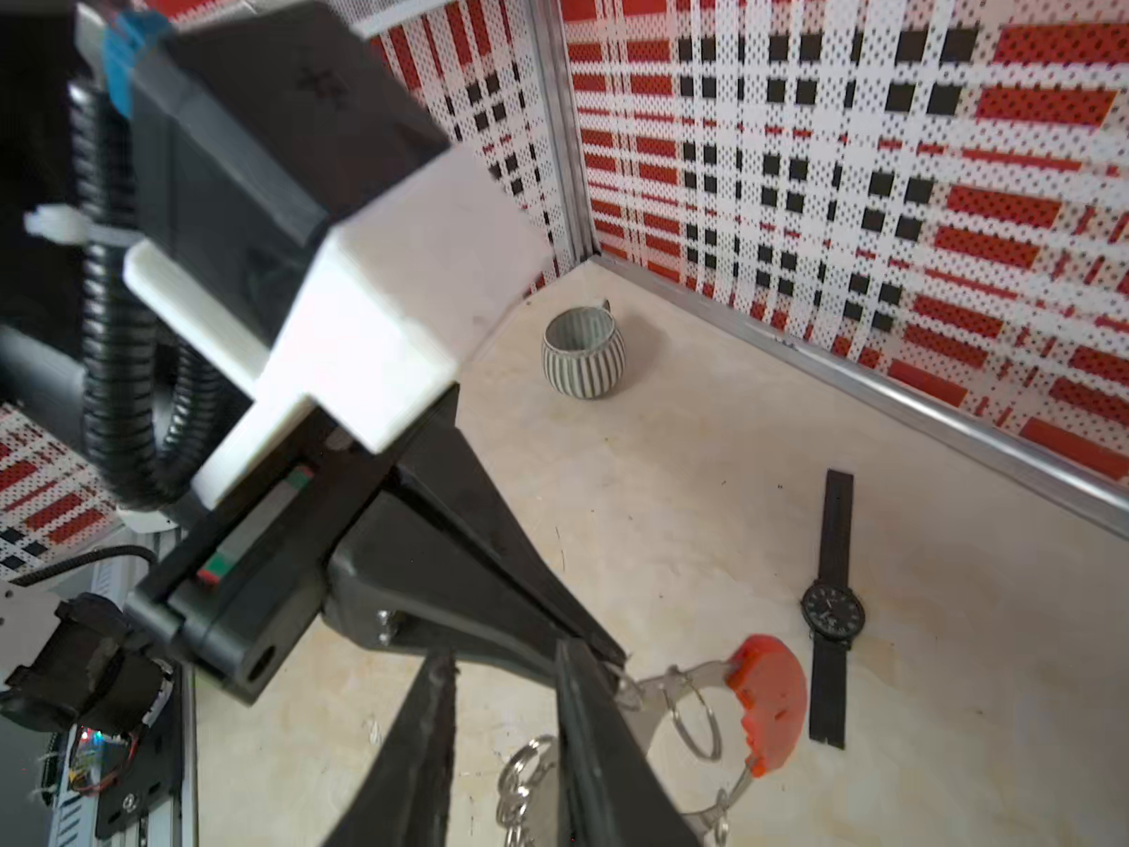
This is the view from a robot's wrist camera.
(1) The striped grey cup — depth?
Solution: 54.0 cm.
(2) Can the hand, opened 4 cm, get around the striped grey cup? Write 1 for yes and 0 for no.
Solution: 0
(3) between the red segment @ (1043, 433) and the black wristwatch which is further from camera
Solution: The red segment.
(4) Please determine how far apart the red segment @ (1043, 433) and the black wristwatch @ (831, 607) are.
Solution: 26.7 cm.
